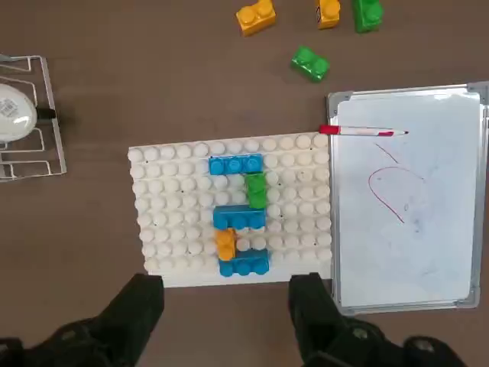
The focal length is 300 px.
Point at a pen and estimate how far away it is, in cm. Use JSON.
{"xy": [364, 131], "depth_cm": 54.3}
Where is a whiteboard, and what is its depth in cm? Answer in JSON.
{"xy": [428, 245], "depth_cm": 57.9}
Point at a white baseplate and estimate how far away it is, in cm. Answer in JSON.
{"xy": [175, 214], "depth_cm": 57.2}
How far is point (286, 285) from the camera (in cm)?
61.9
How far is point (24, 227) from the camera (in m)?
0.622
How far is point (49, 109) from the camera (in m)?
0.524
